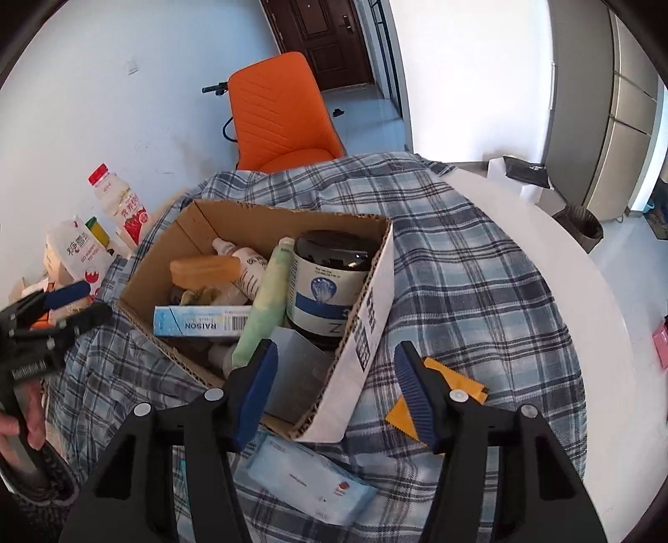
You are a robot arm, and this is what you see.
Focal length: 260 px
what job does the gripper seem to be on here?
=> It looks like it's sorting household items into or out of a container on the table.
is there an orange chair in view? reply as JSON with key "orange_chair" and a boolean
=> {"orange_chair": true}
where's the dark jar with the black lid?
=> It's inside the open cardboard box, next to the pale green tube.
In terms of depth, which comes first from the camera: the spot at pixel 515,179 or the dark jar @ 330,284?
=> the dark jar @ 330,284
